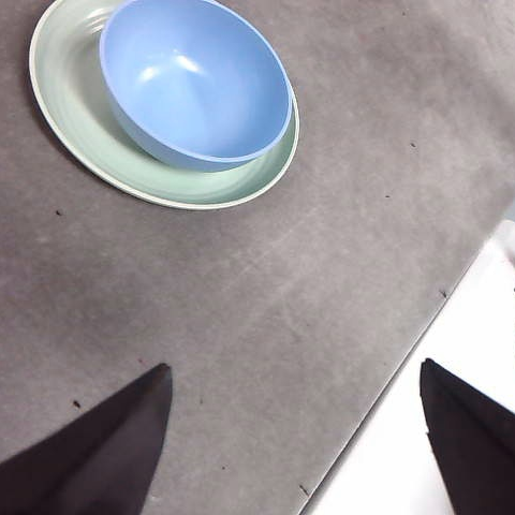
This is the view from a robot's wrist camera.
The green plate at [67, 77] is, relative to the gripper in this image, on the left.
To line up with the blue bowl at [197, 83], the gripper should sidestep left.
